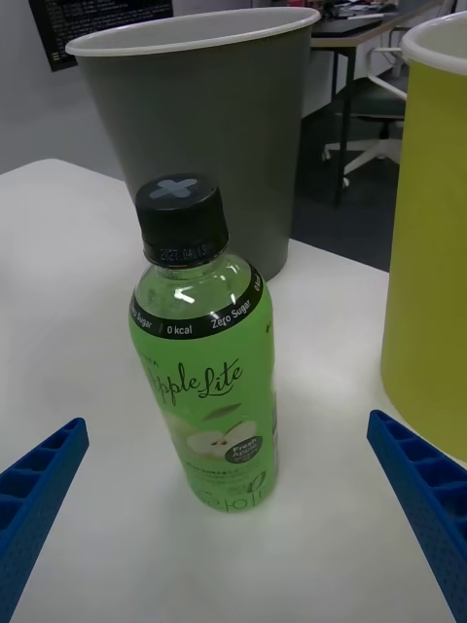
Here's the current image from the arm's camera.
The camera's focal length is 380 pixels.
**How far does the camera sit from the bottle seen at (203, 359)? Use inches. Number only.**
5.7

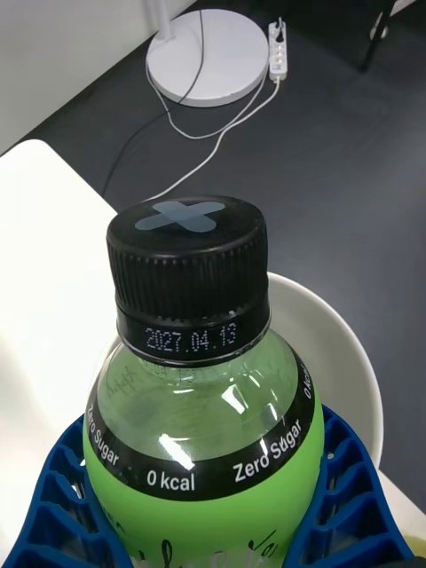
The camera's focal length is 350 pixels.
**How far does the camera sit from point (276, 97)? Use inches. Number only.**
60.7

